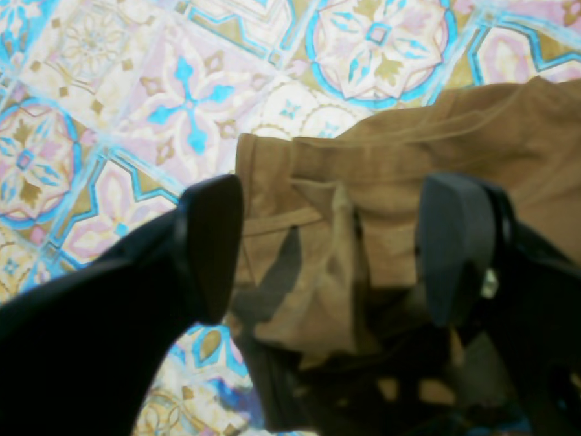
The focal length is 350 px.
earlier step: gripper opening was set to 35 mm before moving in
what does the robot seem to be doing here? handling or folding some cloth
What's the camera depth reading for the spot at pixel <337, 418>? about 6.9 inches
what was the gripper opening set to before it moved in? the gripper opening was set to 35 mm.
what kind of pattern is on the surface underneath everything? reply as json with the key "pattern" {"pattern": "ornate floral tiles"}
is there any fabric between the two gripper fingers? yes, there is
